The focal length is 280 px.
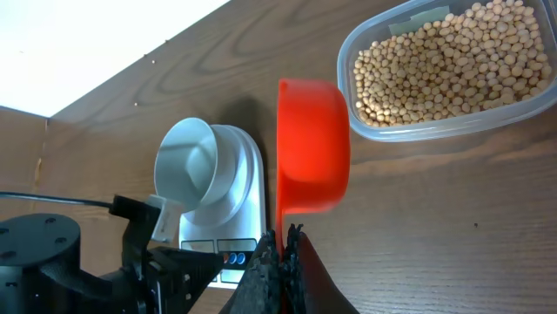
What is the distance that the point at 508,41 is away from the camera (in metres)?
0.21

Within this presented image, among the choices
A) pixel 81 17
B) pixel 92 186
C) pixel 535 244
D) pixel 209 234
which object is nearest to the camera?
pixel 535 244

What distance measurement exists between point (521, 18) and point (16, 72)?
3.066ft

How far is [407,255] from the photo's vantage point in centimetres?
26.9

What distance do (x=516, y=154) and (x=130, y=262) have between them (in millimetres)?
368

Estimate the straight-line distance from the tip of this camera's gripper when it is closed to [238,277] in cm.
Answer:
28.9

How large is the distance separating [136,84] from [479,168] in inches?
25.16

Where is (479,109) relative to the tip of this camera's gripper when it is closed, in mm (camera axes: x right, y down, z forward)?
(155, -70, 118)

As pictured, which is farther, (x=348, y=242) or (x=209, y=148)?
(x=209, y=148)

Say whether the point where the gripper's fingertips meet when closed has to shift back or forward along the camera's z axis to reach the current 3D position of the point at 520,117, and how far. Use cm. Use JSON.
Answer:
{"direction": "forward", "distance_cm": 9.4}

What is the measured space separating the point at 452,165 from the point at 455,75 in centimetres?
8.3

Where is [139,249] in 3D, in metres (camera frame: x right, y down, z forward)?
(-0.133, 0.091, 0.273)

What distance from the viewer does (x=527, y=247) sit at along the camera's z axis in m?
0.22

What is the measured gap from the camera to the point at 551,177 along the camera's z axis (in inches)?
8.80

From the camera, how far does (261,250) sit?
0.262 feet

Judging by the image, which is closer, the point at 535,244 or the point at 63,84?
the point at 535,244

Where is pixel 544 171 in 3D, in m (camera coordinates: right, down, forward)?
(0.217, 0.013, 0.226)

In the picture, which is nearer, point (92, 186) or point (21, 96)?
point (92, 186)

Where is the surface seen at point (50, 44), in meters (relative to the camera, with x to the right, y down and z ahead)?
(-0.471, -0.230, 0.583)

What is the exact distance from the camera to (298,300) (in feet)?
0.20

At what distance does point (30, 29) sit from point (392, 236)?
72.1cm

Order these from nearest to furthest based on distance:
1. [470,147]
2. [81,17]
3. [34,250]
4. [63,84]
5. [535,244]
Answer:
[34,250] < [535,244] < [470,147] < [81,17] < [63,84]

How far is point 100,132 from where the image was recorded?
67.7 cm

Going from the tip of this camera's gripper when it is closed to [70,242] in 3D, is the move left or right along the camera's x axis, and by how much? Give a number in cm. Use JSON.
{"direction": "left", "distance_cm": 15.1}

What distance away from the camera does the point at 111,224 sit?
571 millimetres

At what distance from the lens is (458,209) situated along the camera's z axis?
25.3 cm

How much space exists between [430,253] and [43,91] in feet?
3.13
